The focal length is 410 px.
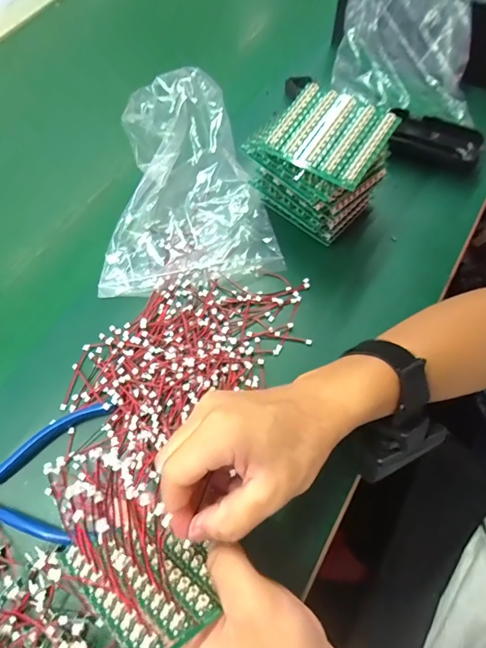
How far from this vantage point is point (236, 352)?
0.35 m

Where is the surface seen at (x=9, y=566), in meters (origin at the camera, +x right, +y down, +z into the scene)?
(-0.167, 0.173, 0.291)

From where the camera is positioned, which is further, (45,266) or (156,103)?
(45,266)

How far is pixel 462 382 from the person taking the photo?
1.099ft

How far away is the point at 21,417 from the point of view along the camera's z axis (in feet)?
3.16

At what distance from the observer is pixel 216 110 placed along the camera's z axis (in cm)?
42.4

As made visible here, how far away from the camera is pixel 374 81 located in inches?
18.91

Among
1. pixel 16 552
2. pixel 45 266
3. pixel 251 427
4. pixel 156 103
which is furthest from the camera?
pixel 45 266

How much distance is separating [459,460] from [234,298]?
341 millimetres

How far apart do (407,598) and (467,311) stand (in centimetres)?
33.3

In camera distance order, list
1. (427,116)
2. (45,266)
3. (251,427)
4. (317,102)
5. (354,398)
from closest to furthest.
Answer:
(251,427)
(354,398)
(317,102)
(427,116)
(45,266)

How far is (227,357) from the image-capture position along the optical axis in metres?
0.35

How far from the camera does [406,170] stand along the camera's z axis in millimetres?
451

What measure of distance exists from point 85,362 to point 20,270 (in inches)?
27.43

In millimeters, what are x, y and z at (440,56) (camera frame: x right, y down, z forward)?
(225, -305, 465)

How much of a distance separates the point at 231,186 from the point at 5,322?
2.494 feet

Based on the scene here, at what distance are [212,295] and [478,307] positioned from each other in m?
0.23

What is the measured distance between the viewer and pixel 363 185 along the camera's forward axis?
0.38 metres

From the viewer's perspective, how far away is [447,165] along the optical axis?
1.449ft

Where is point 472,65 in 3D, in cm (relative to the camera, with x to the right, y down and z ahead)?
(35.7, -40.3, 63.3)

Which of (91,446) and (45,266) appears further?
(45,266)

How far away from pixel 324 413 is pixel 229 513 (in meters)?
0.08
